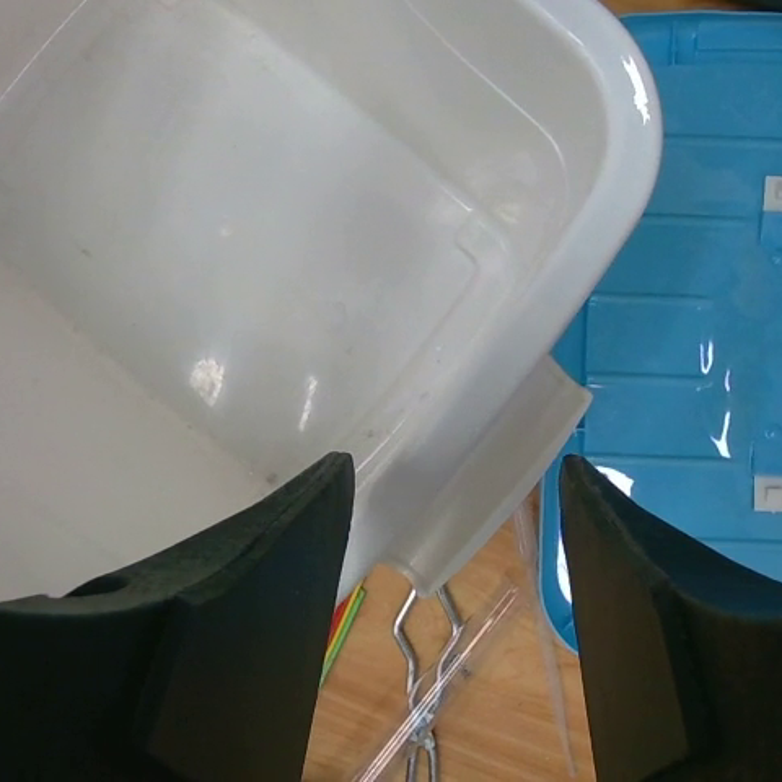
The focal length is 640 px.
Hey, can you tell me whether the gripper is to the left of the large white plastic tub at [279, 232]? (yes/no) Answer: No.
Looking at this image, if the gripper moves 90 mm forward, will the fingertips stop short of the large white plastic tub at [279, 232]? (yes/no) Answer: Yes.
